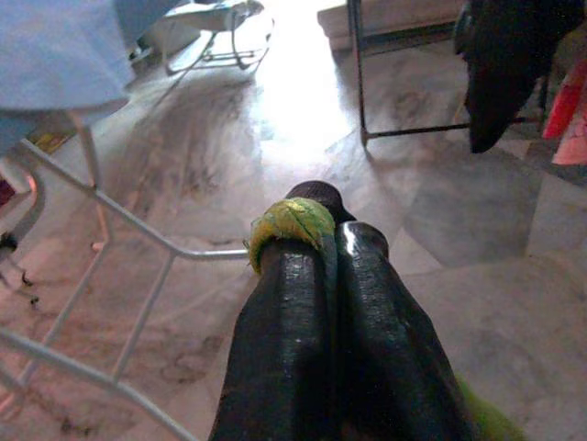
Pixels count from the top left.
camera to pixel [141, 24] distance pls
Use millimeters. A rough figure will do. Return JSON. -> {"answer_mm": 425}
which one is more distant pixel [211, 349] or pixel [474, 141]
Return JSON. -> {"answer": "pixel [211, 349]"}
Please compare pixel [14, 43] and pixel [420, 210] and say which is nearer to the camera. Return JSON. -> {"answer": "pixel [14, 43]"}
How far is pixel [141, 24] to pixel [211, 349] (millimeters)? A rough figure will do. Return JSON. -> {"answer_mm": 683}
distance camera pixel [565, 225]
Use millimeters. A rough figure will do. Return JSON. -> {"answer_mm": 899}
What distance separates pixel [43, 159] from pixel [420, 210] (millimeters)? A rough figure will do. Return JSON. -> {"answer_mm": 886}
